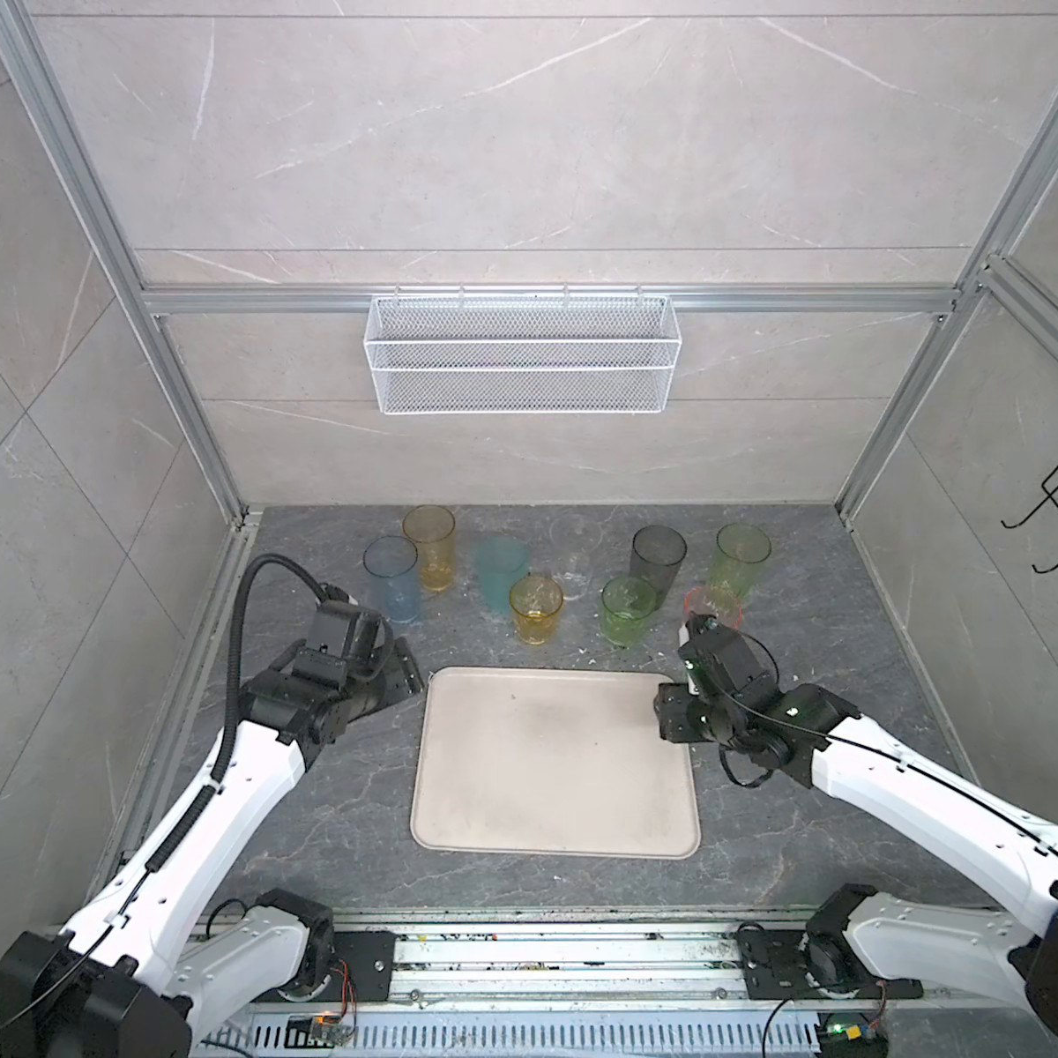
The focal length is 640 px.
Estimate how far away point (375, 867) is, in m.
0.824
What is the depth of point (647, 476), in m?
1.228
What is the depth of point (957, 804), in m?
0.478
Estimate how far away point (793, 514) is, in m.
1.234
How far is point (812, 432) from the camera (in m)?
1.143
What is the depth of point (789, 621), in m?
1.070
